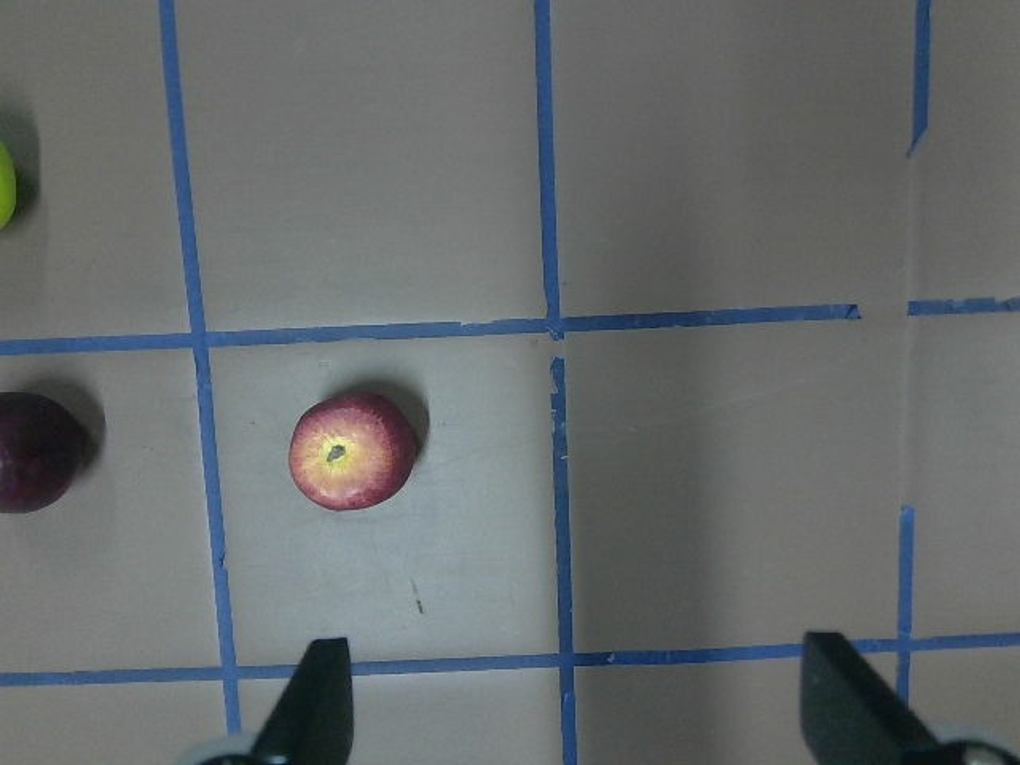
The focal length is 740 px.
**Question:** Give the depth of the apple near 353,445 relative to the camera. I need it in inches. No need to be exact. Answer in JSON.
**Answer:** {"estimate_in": 18}

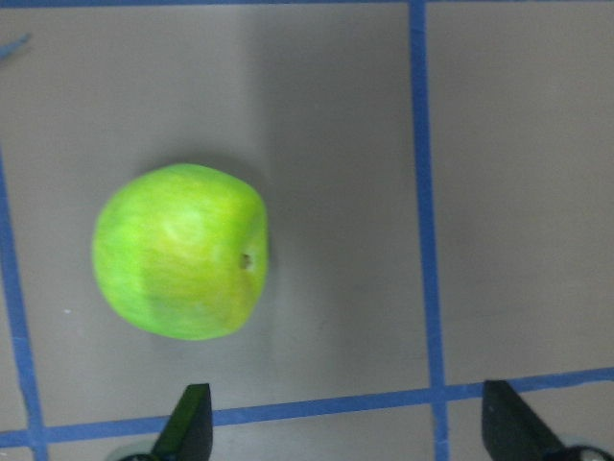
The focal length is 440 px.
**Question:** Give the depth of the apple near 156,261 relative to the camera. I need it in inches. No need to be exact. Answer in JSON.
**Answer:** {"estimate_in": 8}

